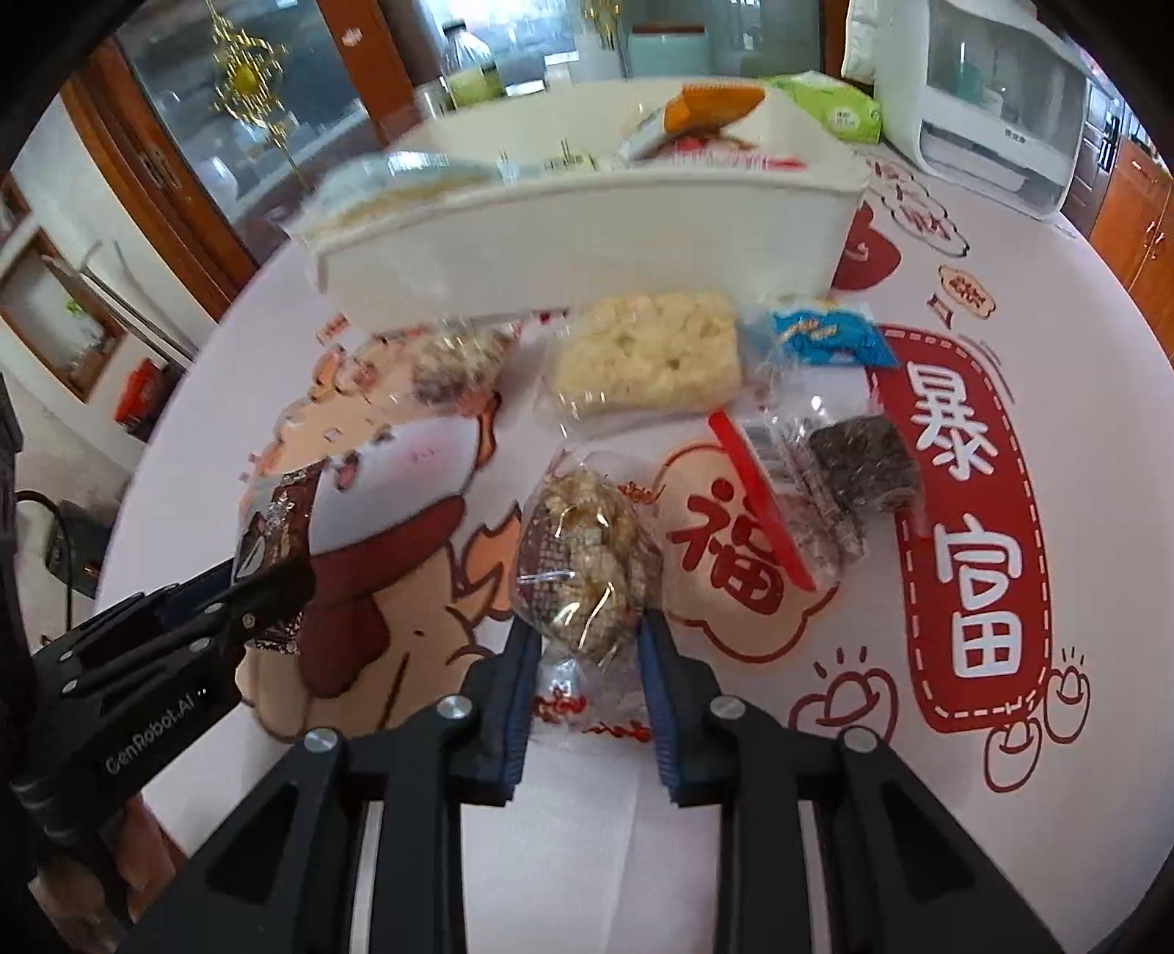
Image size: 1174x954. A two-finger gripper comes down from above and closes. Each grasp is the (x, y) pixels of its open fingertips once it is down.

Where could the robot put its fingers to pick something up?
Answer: [[399, 391], [540, 382]]

